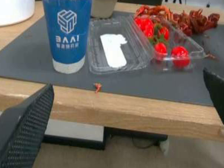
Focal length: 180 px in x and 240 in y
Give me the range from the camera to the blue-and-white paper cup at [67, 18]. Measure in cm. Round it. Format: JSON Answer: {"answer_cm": 25}
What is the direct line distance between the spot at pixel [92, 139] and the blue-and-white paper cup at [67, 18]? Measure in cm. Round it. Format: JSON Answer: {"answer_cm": 103}
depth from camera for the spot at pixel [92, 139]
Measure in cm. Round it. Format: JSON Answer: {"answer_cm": 122}
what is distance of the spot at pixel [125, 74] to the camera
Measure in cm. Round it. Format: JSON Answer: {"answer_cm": 31}
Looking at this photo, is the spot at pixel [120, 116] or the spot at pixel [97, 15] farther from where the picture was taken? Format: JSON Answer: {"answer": "spot at pixel [97, 15]"}
